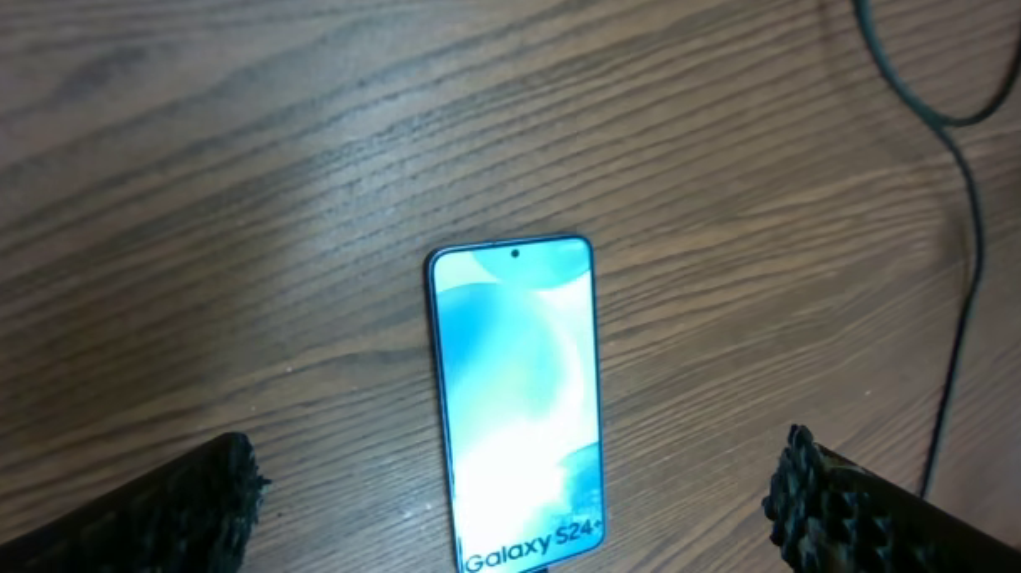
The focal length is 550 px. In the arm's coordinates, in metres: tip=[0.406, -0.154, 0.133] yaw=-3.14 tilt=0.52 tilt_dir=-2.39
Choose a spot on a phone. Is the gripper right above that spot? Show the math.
Phone: pixel (513, 312)
Where the gripper would land: (389, 318)
Gap right in the picture ≈ 0.051 m
Gap up in the picture ≈ 0.001 m
Picture right, in the arm's axes = (cos(yaw), sin(yaw)) = (cos(-3.14), sin(-3.14)) = (-1.000, -0.002)
Picture up, in the arm's axes = (-sin(yaw), cos(yaw)) = (0.002, -1.000)
Move = gap right × picture right + gap up × picture up = 0.051 × (-1.000, -0.002) + 0.001 × (0.002, -1.000) = (-0.051, -0.001) m
New position = tip + move = (0.406, -0.154) + (-0.051, -0.001) = (0.355, -0.155) m
Length of the move = √((-0.051)² + (-0.001)²) = 0.051 m
Lined up (within 0.02 m)? 0.051 ≥ 0.02, so no
